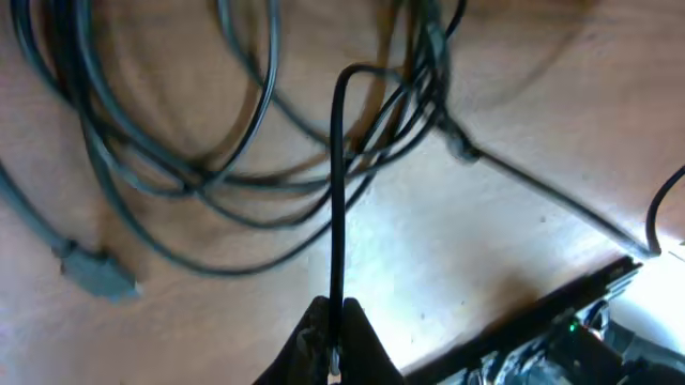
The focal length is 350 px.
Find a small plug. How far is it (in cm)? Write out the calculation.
Pixel: (96, 272)
Edges: (64, 248), (130, 297)
Size in the image = sqrt((130 - 64)**2 + (297 - 248)**2) = 82 px
Actual size ~ 3.4 cm
Depth = focal length * actual size / size in the image = 350 * 3.4 / 82 = 14.5 cm
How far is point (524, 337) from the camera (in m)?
0.390
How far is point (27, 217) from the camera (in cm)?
11.5
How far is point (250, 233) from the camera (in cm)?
16.3
